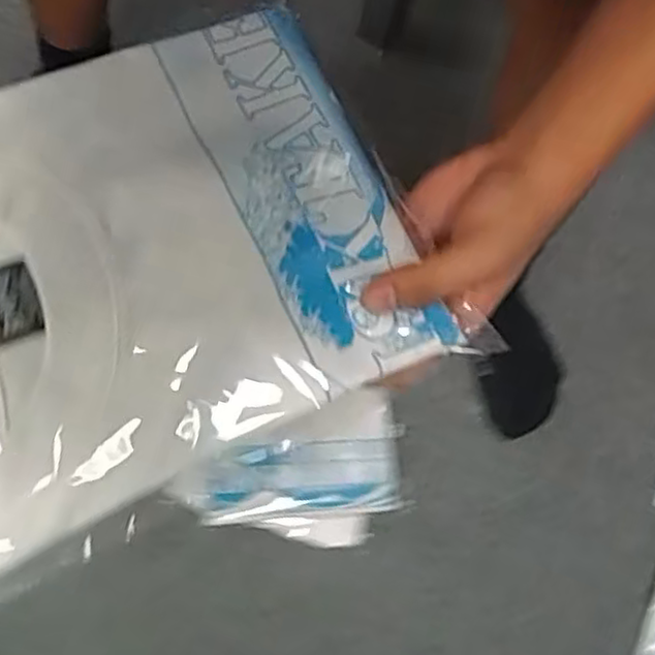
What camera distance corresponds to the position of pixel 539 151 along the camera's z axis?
37.7cm

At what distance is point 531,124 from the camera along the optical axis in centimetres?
39.2

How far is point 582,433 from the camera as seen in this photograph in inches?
37.98

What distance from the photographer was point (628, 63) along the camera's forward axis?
1.210 ft

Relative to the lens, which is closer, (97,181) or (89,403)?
(89,403)

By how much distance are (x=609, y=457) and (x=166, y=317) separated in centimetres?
75.8

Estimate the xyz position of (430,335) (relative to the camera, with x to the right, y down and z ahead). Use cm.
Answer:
(5.1, 0.4, 37.0)

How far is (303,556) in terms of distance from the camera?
873 mm

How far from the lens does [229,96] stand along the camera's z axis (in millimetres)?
400

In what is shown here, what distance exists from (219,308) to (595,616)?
710 mm

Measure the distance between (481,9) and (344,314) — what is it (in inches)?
36.86

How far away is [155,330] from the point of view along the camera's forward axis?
35.1cm

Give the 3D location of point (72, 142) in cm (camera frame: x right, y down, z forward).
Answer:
(-13.3, -9.6, 37.6)

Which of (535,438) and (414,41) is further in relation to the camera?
(414,41)

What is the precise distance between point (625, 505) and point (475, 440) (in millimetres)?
193

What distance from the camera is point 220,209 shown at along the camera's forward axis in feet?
1.220

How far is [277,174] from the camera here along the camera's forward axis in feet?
1.240

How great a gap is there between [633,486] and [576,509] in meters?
0.077

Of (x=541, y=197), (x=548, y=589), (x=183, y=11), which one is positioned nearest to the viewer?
(x=541, y=197)

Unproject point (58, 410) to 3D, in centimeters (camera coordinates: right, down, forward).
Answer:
(-12.6, 3.9, 33.2)

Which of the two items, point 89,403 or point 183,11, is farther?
point 183,11

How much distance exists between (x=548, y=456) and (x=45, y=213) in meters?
0.763

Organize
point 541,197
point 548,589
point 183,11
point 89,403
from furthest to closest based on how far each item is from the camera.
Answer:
point 183,11, point 548,589, point 541,197, point 89,403
